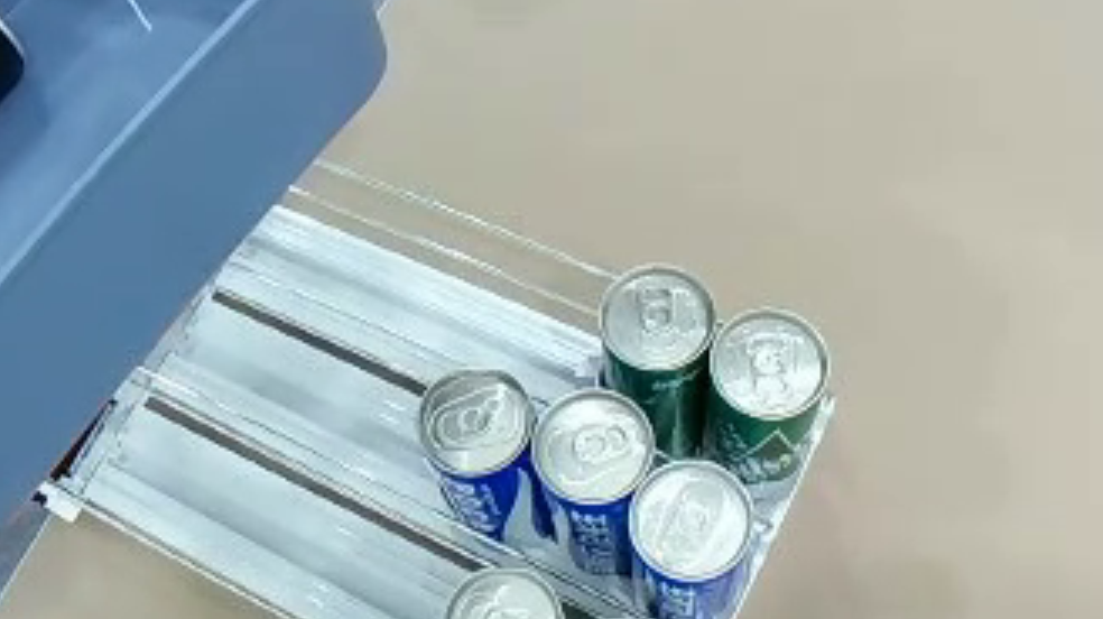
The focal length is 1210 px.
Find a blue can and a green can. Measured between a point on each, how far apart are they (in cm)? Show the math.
Blue can: at (691, 516), depth ≈ 48.2 cm
Green can: at (654, 314), depth ≈ 51.6 cm
Difference across the image ≈ 8.7 cm
Depth difference = 51.6 - 48.2 = 3.4 cm
Distance = √(difference across the image² + depth difference²) = √(8.7² + 3.4²) = 9.3 cm
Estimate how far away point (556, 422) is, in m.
0.509
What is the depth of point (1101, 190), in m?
0.631
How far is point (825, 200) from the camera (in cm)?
66.8
